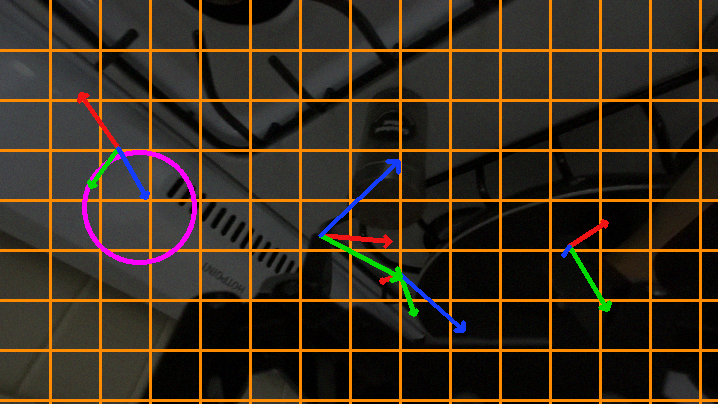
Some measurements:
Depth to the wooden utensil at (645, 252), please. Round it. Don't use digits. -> ten inches
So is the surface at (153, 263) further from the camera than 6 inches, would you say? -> yes
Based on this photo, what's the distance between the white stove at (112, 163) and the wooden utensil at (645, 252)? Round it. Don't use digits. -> fifteen inches
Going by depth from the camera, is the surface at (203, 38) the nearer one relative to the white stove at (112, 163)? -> yes
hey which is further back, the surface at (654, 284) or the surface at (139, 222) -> the surface at (139, 222)
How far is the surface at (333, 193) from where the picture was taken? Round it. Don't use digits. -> fourteen inches
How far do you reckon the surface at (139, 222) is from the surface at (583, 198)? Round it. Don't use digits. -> thirteen inches
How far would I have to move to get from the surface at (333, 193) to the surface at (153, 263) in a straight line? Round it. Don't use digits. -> six inches
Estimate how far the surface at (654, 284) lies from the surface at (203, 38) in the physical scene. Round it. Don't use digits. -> ten inches
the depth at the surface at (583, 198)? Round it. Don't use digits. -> twelve inches
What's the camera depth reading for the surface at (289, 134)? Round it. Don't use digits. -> thirteen inches
